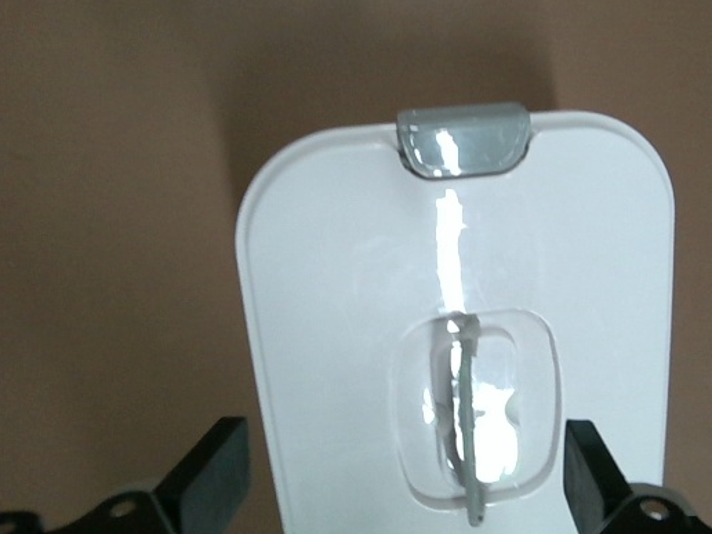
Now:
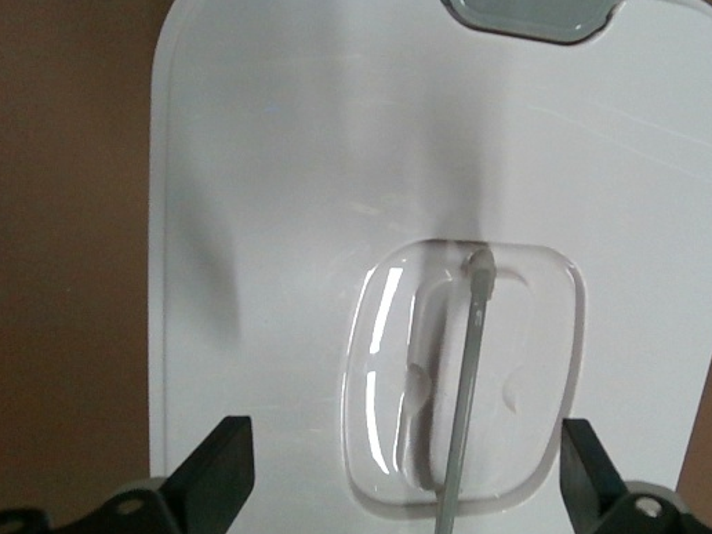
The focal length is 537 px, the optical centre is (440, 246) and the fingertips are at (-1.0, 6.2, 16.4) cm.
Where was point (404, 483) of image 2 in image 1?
[448, 483]
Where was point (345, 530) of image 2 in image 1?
[410, 520]
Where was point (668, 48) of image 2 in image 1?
[578, 156]
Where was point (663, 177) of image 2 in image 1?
[593, 241]
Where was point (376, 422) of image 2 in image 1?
[421, 445]
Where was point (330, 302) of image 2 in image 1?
[372, 371]
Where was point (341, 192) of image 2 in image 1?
[365, 300]
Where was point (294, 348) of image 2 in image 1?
[355, 404]
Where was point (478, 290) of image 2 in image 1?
[465, 350]
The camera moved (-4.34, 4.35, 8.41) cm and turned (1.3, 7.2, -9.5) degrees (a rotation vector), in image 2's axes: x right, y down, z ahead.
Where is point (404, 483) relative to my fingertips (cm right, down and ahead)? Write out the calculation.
Match in image 1: (448, 483)
Lens distortion: small
With the camera's turn undone = (448, 483) rotated by (-1.3, -7.2, 9.5) degrees = (339, 493)
Disparity in x = 339 - 404 = -65 px
Pixels from centre = 339 - 440 = -101 px
Depth = (focal length × move right - pixels from centre × move ahead) / disparity = (537 × (-4.34) - (-101) × 8.41) / (-65) = (-2330.58 - (-849.41)) / (-65) = -1481.17 / (-65) = 22.8 cm
Right of the camera = (x - centre x) × depth / focal length = (404 - 440) × 22.8 / 537 = -1.5 cm
Down from the camera = (y - centre y) × depth / focal length = (483 - 246) × 22.8 / 537 = 10.1 cm
From the fingertips = (right, down, depth) - fingertips = (-1.5, 10.1, 22.8) - (-1.0, 6.2, 16.4) = (-0.5, 3.9, 6.4) cm
Between the fingers? no
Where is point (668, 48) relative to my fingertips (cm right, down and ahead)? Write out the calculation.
Match in image 1: (578, 156)
Lens distortion: small
With the camera's turn undone = (578, 156) rotated by (-1.3, -7.2, 9.5) degrees = (519, 188)
Disparity in x = 519 - 668 = -149 px
Pixels from centre = 519 - 440 = 79 px
Depth = (focal length × move right - pixels from centre × move ahead) / disparity = (537 × (-4.34) - 79 × 8.41) / (-149) = (-2330.58 - 664.39) / (-149) = -2994.97 / (-149) = 20.1 cm
Right of the camera = (x - centre x) × depth / focal length = (668 - 440) × 20.1 / 537 = 8.5 cm
Down from the camera = (y - centre y) × depth / focal length = (48 - 246) × 20.1 / 537 = -7.4 cm
From the fingertips = (right, down, depth) - fingertips = (8.5, -7.4, 20.1) - (-1.0, 6.2, 16.4) = (9.5, -13.6, 3.7) cm
Between the fingers? no
